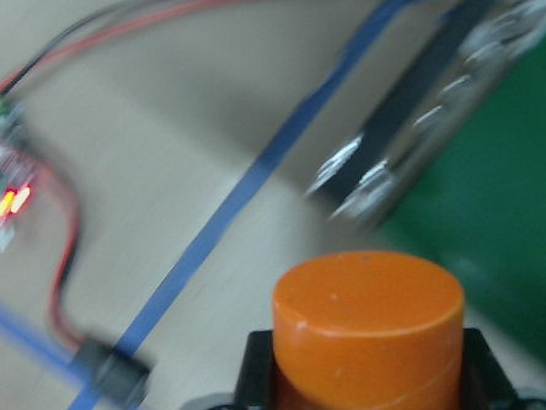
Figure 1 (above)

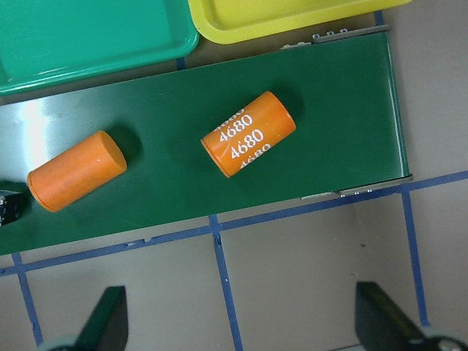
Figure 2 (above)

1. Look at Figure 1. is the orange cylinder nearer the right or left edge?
Right.
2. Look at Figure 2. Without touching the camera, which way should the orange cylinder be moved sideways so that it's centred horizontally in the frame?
Right.
